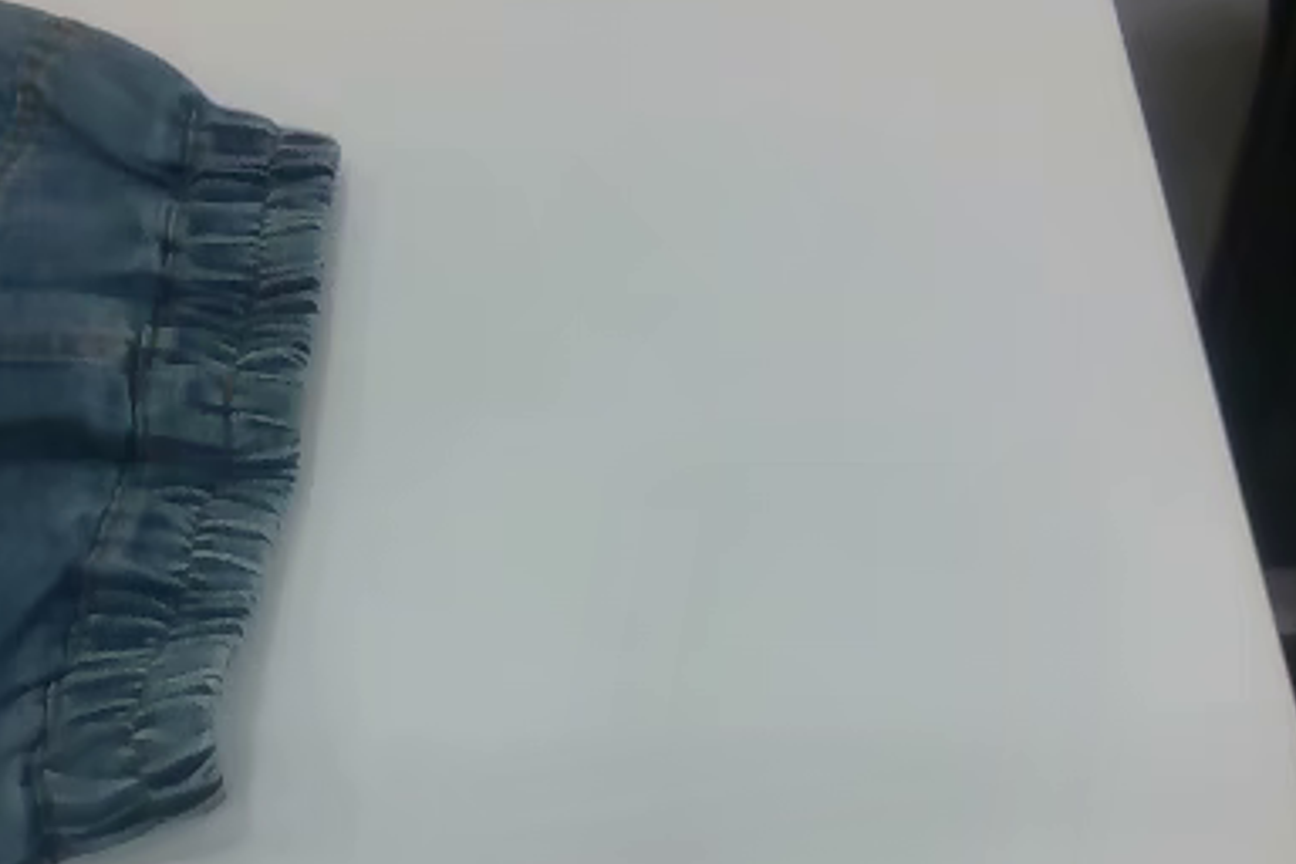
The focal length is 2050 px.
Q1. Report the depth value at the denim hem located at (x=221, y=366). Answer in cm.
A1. 51.8cm

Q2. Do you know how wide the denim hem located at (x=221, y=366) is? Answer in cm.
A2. 4.1cm

